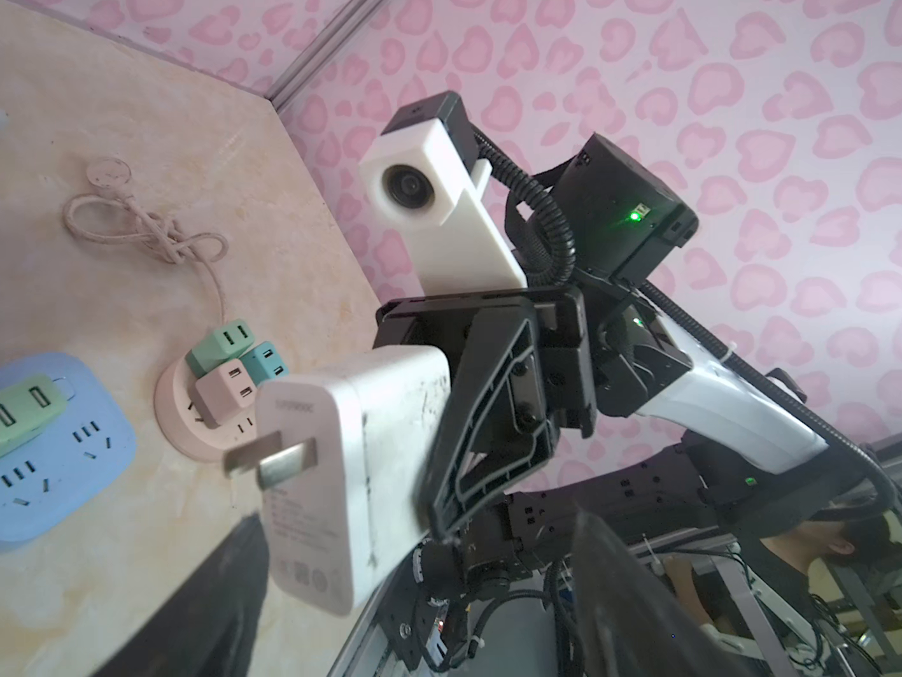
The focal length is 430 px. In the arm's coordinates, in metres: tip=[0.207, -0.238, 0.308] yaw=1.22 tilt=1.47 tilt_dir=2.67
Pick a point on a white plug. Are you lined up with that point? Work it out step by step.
White plug: pixel (344, 477)
Going straight down, the gripper lands at: (339, 576)
Offset right in the picture ≈ -0.013 m
Offset up in the picture ≈ 0.012 m
Picture right, in the arm's axes = (cos(yaw), sin(yaw)) = (cos(1.22), sin(1.22)) = (0.344, 0.939)
Picture up, in the arm's axes = (-sin(yaw), cos(yaw)) = (-0.939, 0.344)
Move = offset right × picture right + offset up × picture up = -0.013 × (0.344, 0.939) + 0.012 × (-0.939, 0.344) = (-0.016, -0.008) m
Goal = tip + move = (0.207, -0.238) + (-0.016, -0.008) = (0.191, -0.246) m
Distance to move = √((-0.016)² + (-0.008)²) = 0.018 m
Lined up (within 0.02 m)? 0.018 < 0.02, so yes
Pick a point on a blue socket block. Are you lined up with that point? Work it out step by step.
Blue socket block: pixel (40, 511)
Going straight down, the gripper lands at: (339, 576)
Offset right in the picture ≈ -0.024 m
Offset up in the picture ≈ 0.094 m
Picture right, in the arm's axes = (cos(yaw), sin(yaw)) = (cos(1.22), sin(1.22)) = (0.344, 0.939)
Picture up, in the arm's axes = (-sin(yaw), cos(yaw)) = (-0.939, 0.344)
Move = offset right × picture right + offset up × picture up = -0.024 × (0.344, 0.939) + 0.094 × (-0.939, 0.344) = (-0.097, 0.010) m
Goal = tip + move = (0.207, -0.238) + (-0.097, 0.010) = (0.110, -0.228) m
Distance to move = √((-0.097)² + 0.010²) = 0.098 m
Lined up (within 0.02 m)? 0.098 ≥ 0.02, so no
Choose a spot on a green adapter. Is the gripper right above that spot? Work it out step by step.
Green adapter: pixel (0, 421)
Going straight down, the gripper lands at: (339, 576)
Offset right in the picture ≈ -0.071 m
Offset up in the picture ≈ 0.103 m
Picture right, in the arm's axes = (cos(yaw), sin(yaw)) = (cos(1.22), sin(1.22)) = (0.344, 0.939)
Picture up, in the arm's axes = (-sin(yaw), cos(yaw)) = (-0.939, 0.344)
Move = offset right × picture right + offset up × picture up = -0.071 × (0.344, 0.939) + 0.103 × (-0.939, 0.344) = (-0.121, -0.031) m
Goal = tip + move = (0.207, -0.238) + (-0.121, -0.031) = (0.086, -0.269) m
Distance to move = √((-0.121)² + (-0.031)²) = 0.125 m
Lined up (within 0.02 m)? 0.125 ≥ 0.02, so no
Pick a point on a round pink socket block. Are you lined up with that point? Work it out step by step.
Round pink socket block: pixel (182, 431)
Going straight down, the gripper lands at: (339, 576)
Offset right in the picture ≈ 0.032 m (measured parallel to the ground, though from here the point appears left of the landing spot)
Offset up in the picture ≈ 0.185 m
Picture right, in the arm's axes = (cos(yaw), sin(yaw)) = (cos(1.22), sin(1.22)) = (0.344, 0.939)
Picture up, in the arm's axes = (-sin(yaw), cos(yaw)) = (-0.939, 0.344)
Move = offset right × picture right + offset up × picture up = 0.032 × (0.344, 0.939) + 0.185 × (-0.939, 0.344) = (-0.163, 0.094) m
Goal = tip + move = (0.207, -0.238) + (-0.163, 0.094) = (0.044, -0.144) m
Distance to move = √((-0.163)² + 0.094²) = 0.188 m
Lined up (within 0.02 m)? 0.188 ≥ 0.02, so no
